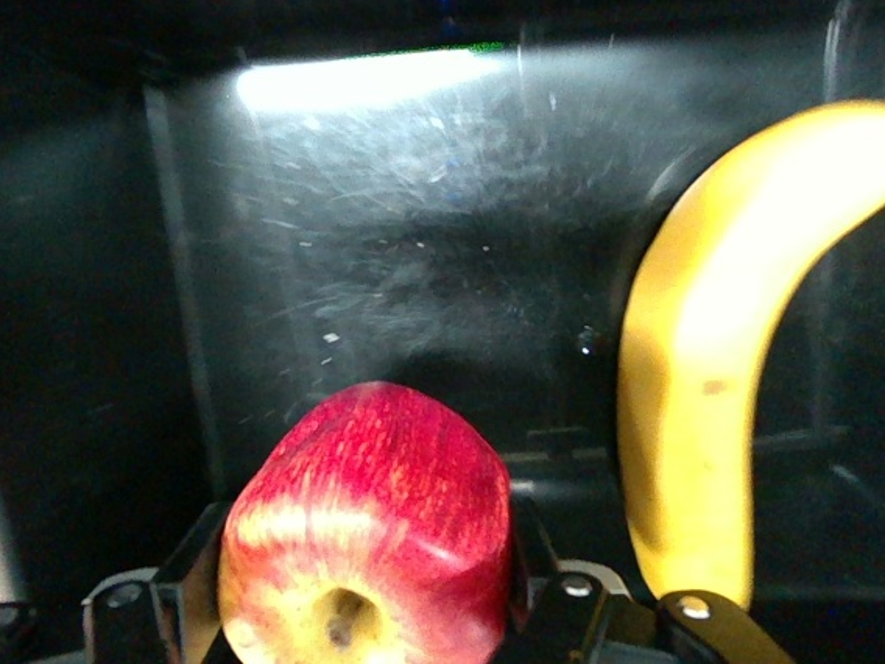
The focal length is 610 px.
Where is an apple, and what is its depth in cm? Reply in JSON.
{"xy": [368, 540], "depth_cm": 11.2}
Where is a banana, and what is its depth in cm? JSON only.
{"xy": [733, 251], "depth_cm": 17.3}
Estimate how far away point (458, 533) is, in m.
0.115
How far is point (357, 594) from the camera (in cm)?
12.5
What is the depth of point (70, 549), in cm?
16.7
